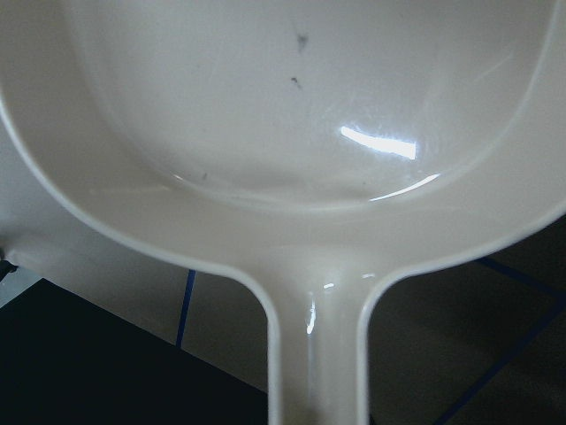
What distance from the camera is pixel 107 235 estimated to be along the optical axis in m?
0.143

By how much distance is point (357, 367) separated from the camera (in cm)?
13.0

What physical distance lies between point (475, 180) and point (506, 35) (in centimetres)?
5.9

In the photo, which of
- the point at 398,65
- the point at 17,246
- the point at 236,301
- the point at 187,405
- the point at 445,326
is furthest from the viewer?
the point at 17,246

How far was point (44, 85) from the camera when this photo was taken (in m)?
0.169

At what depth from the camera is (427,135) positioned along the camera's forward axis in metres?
0.175

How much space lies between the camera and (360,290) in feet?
0.460

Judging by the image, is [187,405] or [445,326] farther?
[187,405]

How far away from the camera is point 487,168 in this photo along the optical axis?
16.3cm

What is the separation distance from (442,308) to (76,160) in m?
0.414

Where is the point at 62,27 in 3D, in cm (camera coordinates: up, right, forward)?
(8.0, -9.5, 17.6)

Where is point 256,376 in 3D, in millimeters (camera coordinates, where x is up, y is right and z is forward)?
(-257, -44, 654)

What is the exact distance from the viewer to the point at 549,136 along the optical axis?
0.149 meters

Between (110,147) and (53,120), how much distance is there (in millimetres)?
24

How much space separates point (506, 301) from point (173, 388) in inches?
19.38

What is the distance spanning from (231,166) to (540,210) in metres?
0.121

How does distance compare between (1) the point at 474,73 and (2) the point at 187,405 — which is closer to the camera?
(1) the point at 474,73

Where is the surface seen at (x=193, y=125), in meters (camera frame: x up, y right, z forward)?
(0.040, -0.041, 0.185)

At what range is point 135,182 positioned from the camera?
17.6 centimetres

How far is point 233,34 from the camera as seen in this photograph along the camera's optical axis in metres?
0.177

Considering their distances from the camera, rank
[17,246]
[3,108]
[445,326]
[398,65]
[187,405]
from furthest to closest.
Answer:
[17,246]
[187,405]
[445,326]
[398,65]
[3,108]

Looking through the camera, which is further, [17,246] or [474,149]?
[17,246]

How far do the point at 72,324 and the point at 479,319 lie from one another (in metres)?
0.622
